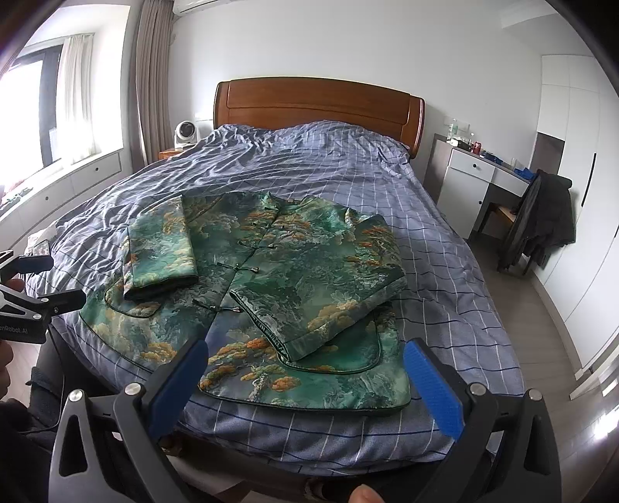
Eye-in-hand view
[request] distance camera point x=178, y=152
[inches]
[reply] Approximately 70.8 in
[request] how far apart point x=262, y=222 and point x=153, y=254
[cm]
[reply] Approximately 28.6 cm
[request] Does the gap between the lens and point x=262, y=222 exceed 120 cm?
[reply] No
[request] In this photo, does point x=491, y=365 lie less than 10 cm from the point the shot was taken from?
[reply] No
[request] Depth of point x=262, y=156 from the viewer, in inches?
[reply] Approximately 50.3 in
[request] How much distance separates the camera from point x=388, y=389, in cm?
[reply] Approximately 24.3 cm
